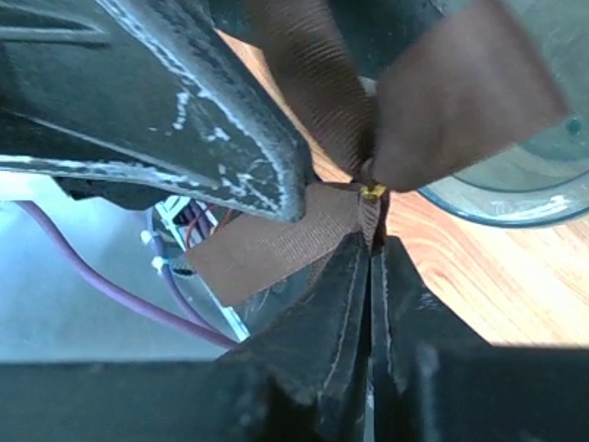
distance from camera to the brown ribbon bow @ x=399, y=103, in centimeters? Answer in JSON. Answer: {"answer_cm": 11.5}
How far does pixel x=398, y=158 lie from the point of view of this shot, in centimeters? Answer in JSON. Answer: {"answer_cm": 11.8}
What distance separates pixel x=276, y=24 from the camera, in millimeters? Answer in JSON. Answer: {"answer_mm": 123}
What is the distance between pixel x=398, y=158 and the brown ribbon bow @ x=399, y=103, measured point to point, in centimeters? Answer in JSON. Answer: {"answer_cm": 1.0}
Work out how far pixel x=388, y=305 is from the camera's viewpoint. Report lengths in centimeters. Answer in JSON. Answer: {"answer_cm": 9.8}
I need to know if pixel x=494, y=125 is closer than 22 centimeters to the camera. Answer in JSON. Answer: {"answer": true}
